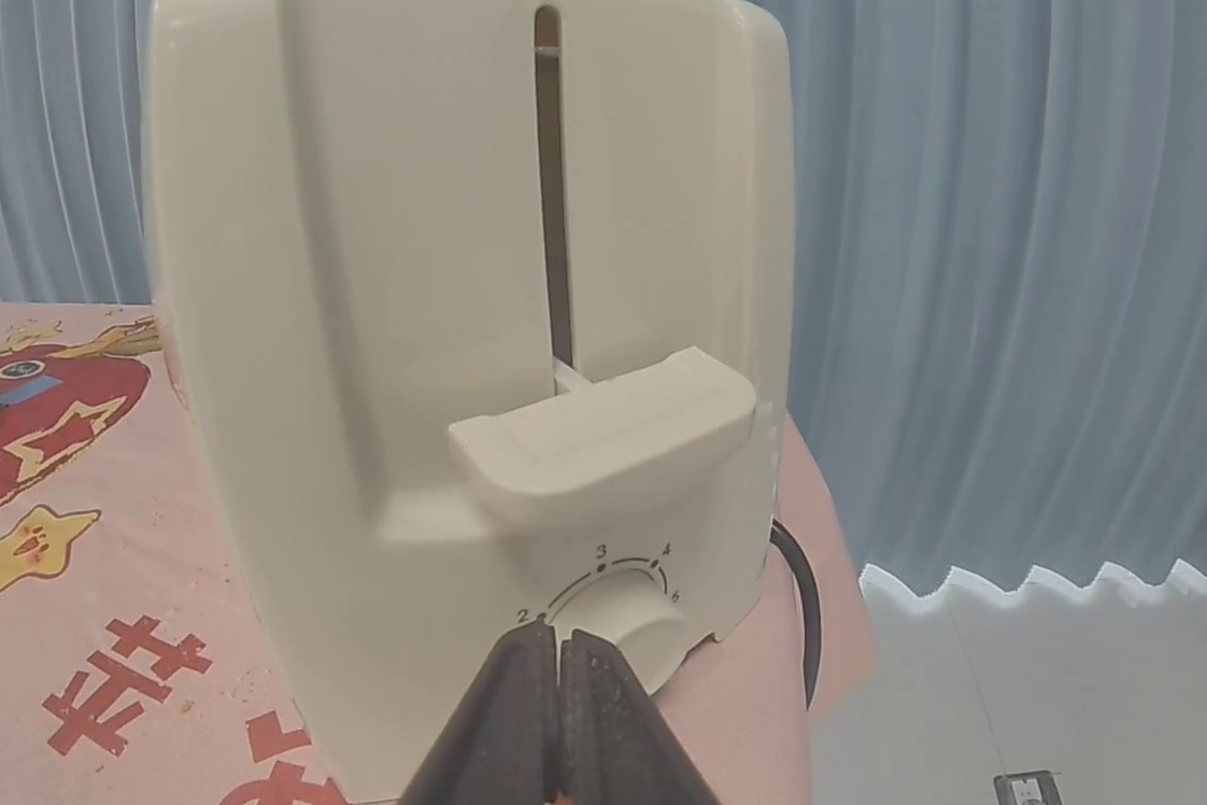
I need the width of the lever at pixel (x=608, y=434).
The lever at pixel (x=608, y=434): about 0.9 in.
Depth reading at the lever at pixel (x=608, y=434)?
It's 3.5 in away.
